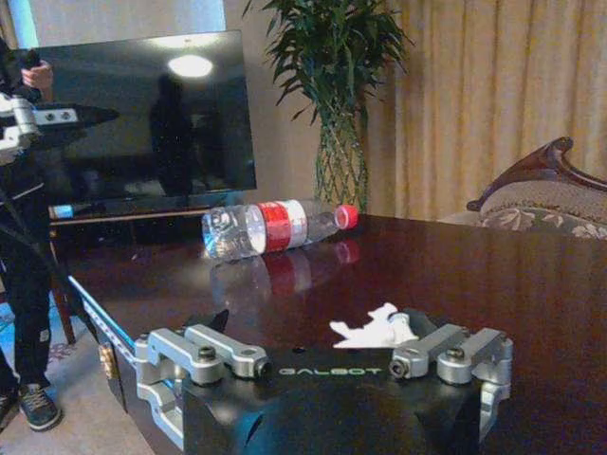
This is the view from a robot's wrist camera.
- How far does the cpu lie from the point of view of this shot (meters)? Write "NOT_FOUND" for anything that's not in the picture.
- NOT_FOUND
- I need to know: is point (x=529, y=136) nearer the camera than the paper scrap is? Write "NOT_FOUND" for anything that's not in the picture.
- no
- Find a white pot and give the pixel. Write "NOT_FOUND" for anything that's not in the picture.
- NOT_FOUND
